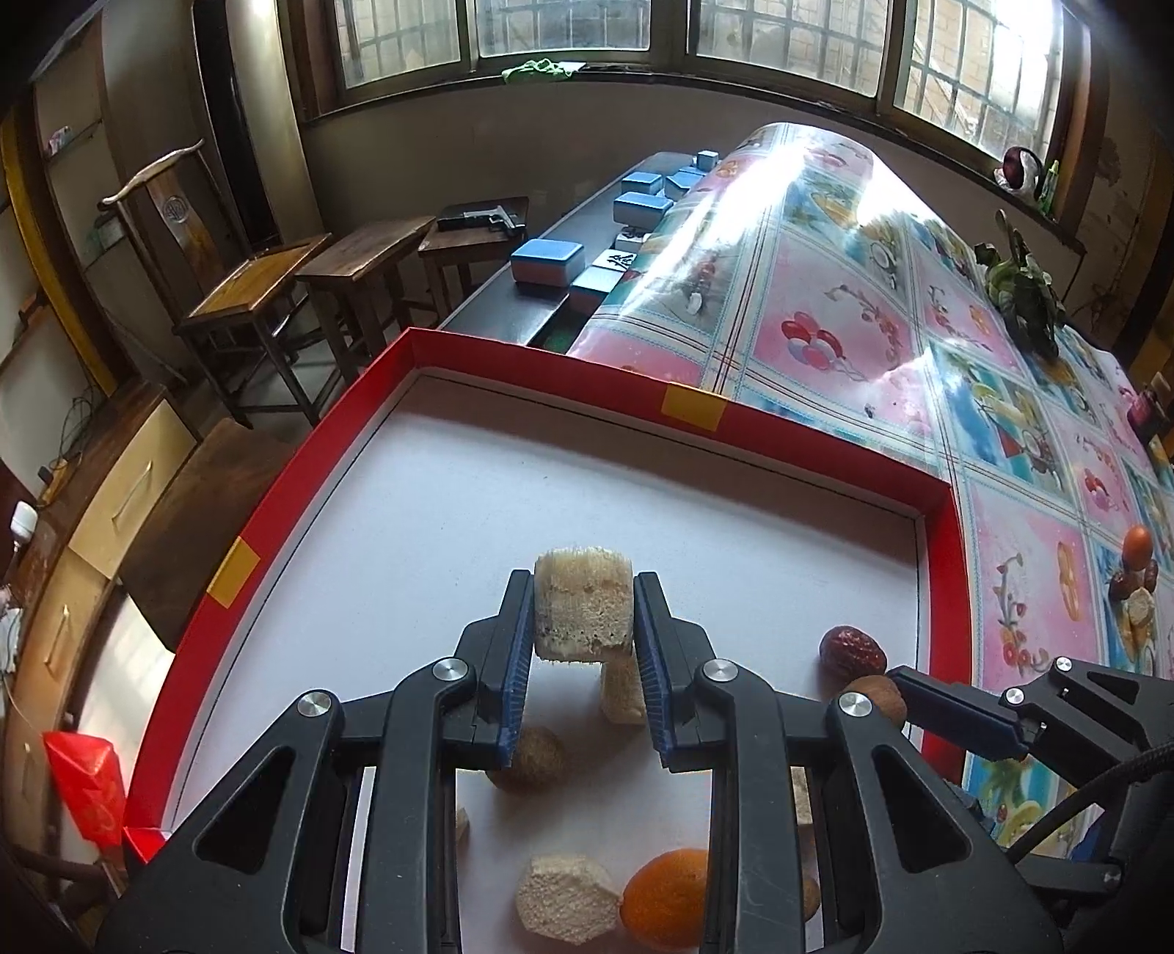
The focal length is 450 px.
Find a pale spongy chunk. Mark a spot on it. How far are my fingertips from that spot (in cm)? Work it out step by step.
Where the fingertips would meet: at (581, 597), depth ~ 13.1 cm
Pale spongy chunk: at (580, 588), depth ~ 10.7 cm
Forward = object depth - fingertip depth = 10.7 - 13.1 = -2.4 cm
Right of the fingertips ~ 0.0 cm
Down from the fingertips ~ -0.9 cm
Total distance = sqrt(forward**2 + right**2 + down**2) = sqrt((-2.4)**2 + 0.0**2 + (-0.9)**2) = 2.6 cm
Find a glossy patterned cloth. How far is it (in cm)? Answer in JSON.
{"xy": [800, 286], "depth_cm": 25.1}
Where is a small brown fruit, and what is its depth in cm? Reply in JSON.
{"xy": [882, 690], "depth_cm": 10.0}
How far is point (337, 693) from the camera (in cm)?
12.6
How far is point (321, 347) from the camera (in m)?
1.450
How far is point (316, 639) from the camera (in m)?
0.136
